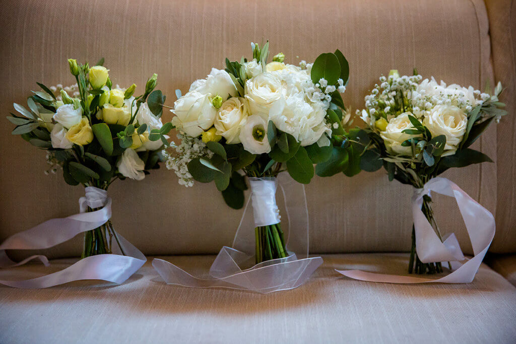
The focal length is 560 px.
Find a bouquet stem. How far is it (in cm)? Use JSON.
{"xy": [413, 254], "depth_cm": 89.0}
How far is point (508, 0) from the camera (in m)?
0.947
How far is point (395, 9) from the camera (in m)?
0.966
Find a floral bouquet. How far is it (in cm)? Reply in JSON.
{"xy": [259, 132], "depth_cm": 77.2}
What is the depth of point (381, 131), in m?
0.864
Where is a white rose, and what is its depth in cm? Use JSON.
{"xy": [447, 125], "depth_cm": 81.7}
